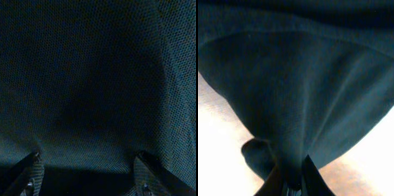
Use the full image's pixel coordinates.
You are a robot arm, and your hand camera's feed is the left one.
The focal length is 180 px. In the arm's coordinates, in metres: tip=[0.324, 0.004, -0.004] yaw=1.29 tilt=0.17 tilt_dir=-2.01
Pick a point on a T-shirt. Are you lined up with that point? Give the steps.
T-shirt: at (52, 71)
Where the gripper would land: (89, 154)
Gap right in the image ≈ -0.019 m
Gap up in the image ≈ 0.047 m
Image right, in the arm's axes = (cos(yaw), sin(yaw)) = (cos(1.29), sin(1.29)) = (0.277, 0.961)
Image up, in the arm's axes = (-sin(yaw), cos(yaw)) = (-0.961, 0.277)
Move = gap right × image right + gap up × image up = -0.019 × (0.277, 0.961) + 0.047 × (-0.961, 0.277) = (-0.050, -0.005) m
Goal = tip + move = (0.324, 0.004) + (-0.050, -0.005) = (0.274, -0.001) m
Length of the move = √((-0.050)² + (-0.005)²) = 0.050 m
Lined up (within 0.02 m)? 0.050 ≥ 0.02, so no
